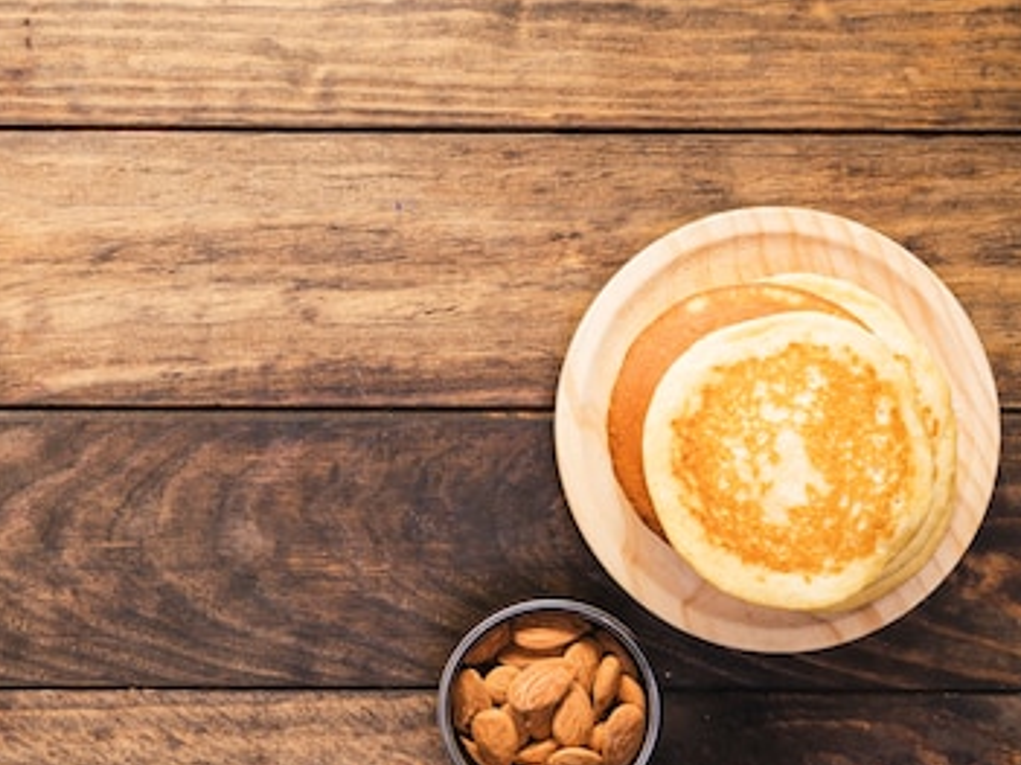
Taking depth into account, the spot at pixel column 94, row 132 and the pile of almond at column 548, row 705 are 29.4 cm apart.
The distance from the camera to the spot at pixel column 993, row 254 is 98.4 cm.
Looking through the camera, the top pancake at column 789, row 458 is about 90.8 cm away.
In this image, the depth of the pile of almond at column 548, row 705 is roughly 94.0 cm.
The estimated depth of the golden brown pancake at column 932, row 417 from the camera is 91.4 cm.
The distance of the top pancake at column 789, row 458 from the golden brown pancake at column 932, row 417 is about 5.8 cm.
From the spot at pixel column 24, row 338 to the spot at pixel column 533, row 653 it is 24.2 cm.
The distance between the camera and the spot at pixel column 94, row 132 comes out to 98.7 cm.
